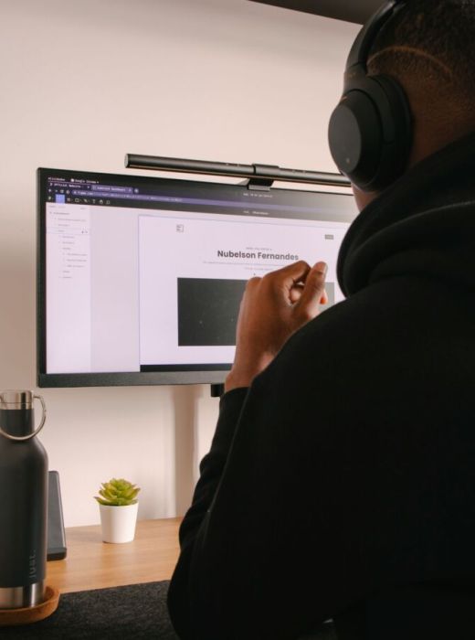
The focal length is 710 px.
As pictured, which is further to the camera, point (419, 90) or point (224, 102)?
point (224, 102)

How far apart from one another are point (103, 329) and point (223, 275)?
23 cm

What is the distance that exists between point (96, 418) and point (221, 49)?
2.46 feet

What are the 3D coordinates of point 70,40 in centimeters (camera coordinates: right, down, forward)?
(-30, -50, 127)

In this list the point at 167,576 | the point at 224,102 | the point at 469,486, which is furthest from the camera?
the point at 224,102

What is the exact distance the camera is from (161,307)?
119 centimetres

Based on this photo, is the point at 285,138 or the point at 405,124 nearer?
the point at 405,124

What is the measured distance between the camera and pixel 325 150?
1.50 meters

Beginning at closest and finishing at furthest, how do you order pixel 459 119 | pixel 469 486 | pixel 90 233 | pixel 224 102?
pixel 469 486 → pixel 459 119 → pixel 90 233 → pixel 224 102

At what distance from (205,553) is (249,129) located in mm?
1051

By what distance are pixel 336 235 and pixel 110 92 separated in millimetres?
490

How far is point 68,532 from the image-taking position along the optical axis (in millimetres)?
1210

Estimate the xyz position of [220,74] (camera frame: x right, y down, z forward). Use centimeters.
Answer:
(-3, -48, 140)

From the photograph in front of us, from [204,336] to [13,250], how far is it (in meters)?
0.36

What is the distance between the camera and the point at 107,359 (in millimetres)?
1143

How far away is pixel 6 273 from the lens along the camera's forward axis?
1.23 m

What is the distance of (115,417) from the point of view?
1.29 meters

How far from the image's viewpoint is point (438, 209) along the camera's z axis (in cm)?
48

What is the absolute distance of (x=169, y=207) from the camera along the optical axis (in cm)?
121

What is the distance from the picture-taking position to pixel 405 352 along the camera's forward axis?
46 centimetres

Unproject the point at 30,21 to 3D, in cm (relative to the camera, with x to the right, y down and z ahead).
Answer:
(-36, -52, 124)

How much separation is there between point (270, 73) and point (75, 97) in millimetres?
411
